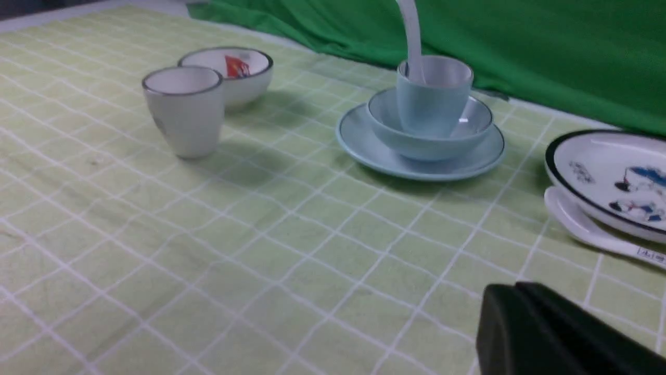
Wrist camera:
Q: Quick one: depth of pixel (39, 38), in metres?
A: It's 0.866 m away.
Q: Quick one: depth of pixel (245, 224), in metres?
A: It's 0.409 m away.
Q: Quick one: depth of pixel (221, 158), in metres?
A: It's 0.505 m away.
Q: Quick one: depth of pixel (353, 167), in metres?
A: It's 0.492 m away.
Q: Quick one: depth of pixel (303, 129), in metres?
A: It's 0.567 m away.
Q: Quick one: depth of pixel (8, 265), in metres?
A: It's 0.363 m away.
